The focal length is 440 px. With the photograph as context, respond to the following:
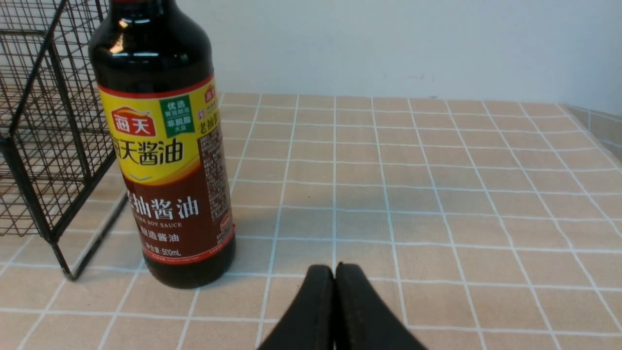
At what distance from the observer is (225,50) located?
1.905ft

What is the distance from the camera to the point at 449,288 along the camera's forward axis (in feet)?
1.14

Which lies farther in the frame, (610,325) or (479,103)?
(479,103)

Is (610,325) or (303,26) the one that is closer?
(610,325)

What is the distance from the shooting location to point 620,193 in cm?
46.1

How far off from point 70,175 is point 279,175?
0.661 ft

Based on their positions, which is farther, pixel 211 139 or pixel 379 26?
pixel 379 26

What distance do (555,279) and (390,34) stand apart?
0.35 m

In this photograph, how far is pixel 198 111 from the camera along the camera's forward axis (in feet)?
0.84

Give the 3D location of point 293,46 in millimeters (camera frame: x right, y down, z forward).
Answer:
(-23, -173, 578)

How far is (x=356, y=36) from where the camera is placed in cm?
57.0

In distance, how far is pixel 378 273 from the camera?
35.6cm

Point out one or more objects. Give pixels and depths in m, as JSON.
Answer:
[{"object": "brown-label bottle", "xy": [164, 160], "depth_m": 0.260}]

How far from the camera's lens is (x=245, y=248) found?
1.225 ft

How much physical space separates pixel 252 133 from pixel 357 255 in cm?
22.4

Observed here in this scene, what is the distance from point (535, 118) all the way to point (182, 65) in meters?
0.51

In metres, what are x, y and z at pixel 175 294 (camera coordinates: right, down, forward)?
(-0.102, 0.087, 0.332)

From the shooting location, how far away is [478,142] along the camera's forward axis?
1.747ft
